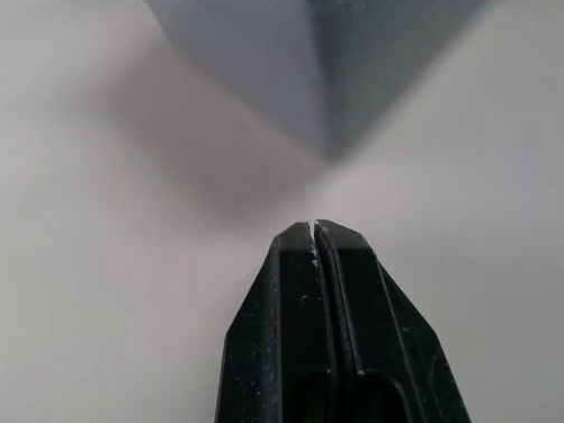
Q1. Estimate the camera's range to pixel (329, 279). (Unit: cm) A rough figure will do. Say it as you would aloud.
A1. seven centimetres

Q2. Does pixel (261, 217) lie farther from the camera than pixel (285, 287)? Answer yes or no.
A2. yes

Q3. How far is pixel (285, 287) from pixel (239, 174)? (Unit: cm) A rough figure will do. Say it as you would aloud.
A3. five centimetres

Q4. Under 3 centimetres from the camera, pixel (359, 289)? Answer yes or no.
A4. no

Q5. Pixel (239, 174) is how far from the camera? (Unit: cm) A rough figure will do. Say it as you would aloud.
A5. eleven centimetres

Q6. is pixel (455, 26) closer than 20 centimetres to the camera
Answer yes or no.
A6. yes

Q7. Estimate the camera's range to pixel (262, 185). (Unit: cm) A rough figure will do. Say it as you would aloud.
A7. eleven centimetres

